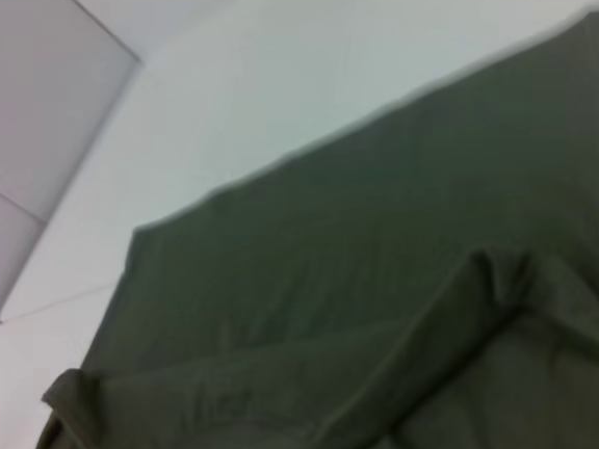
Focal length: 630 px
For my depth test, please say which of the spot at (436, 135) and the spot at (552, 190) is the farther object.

spot at (436, 135)

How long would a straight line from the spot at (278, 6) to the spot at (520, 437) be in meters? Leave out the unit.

0.735

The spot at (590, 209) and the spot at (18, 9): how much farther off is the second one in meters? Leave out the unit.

0.726

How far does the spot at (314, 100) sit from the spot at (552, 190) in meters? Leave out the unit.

0.323

